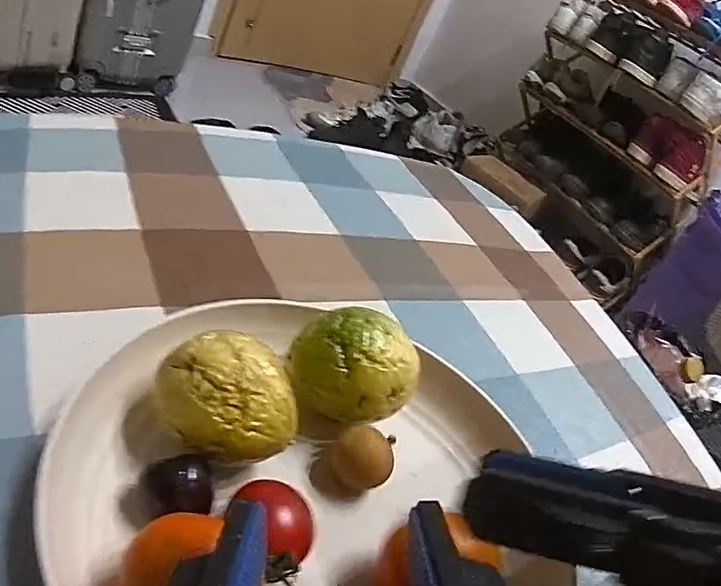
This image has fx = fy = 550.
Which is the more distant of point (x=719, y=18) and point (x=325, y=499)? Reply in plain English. I think point (x=719, y=18).
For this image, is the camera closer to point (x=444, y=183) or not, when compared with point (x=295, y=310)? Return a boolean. False
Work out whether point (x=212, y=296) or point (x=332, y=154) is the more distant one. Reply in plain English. Point (x=332, y=154), I'd say.
